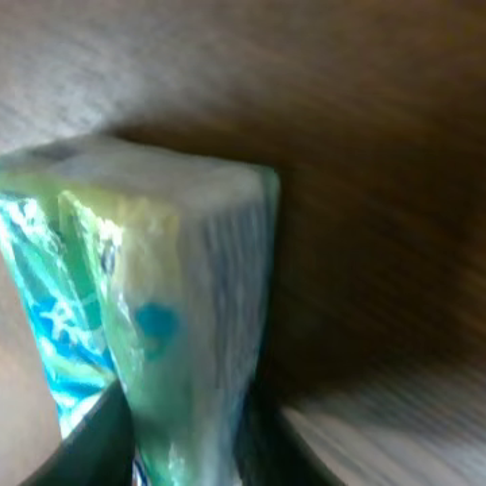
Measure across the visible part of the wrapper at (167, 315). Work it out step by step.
True size ≈ 4.9 cm
Edges: (21, 299), (262, 326)
Size in the image = √((262 - 21)² + (326 - 299)²) = 243 px
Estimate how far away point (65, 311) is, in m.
0.085
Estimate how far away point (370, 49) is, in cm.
5.6
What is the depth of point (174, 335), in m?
0.067
